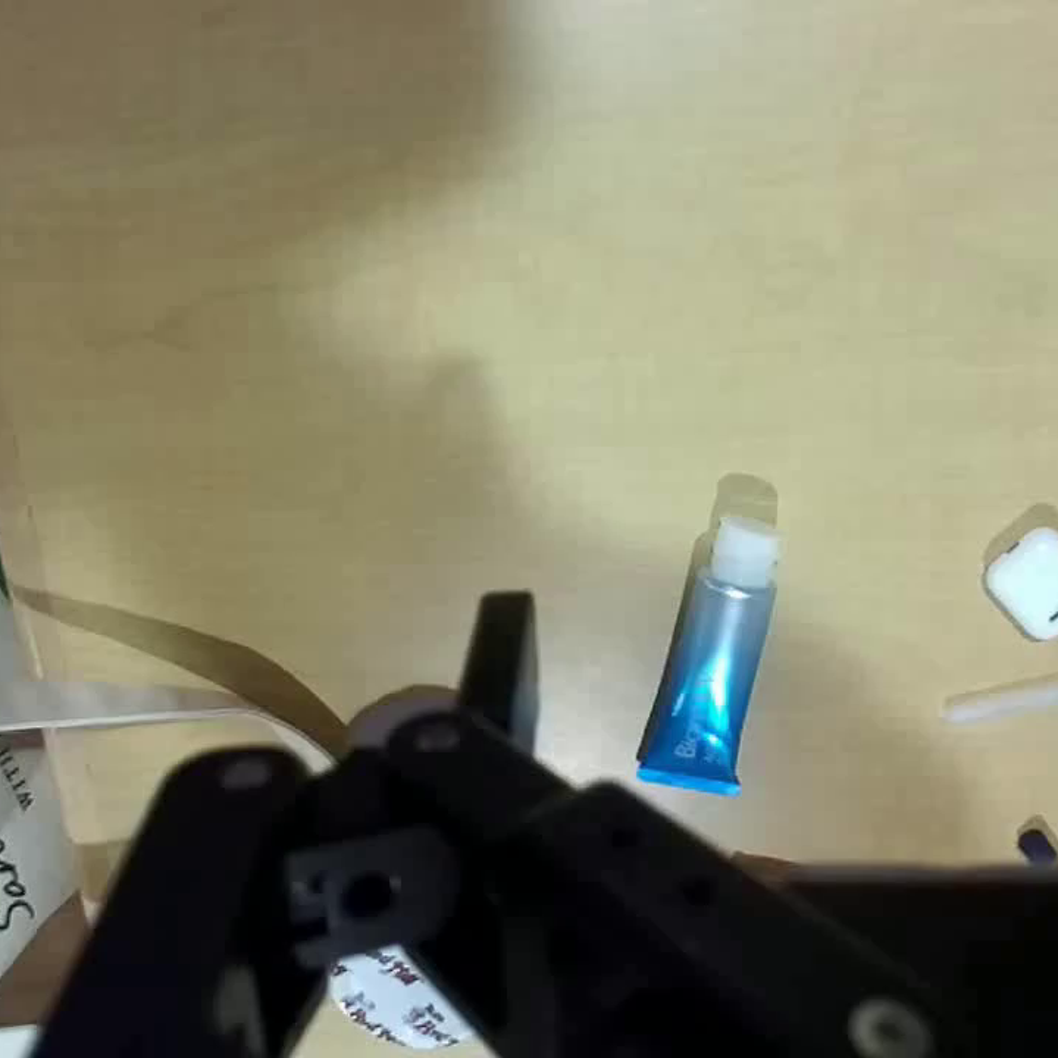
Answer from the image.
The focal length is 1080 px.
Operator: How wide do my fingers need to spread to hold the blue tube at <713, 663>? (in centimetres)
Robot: That'd be about 4.2cm.
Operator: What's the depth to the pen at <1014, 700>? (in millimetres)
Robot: 571mm from the camera.
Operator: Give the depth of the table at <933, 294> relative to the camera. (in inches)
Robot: It's roughly 19.7in from the lens.
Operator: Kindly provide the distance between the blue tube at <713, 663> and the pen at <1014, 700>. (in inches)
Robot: Looks like 6.7in.
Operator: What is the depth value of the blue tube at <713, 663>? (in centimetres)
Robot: About 53.1cm from the camera.
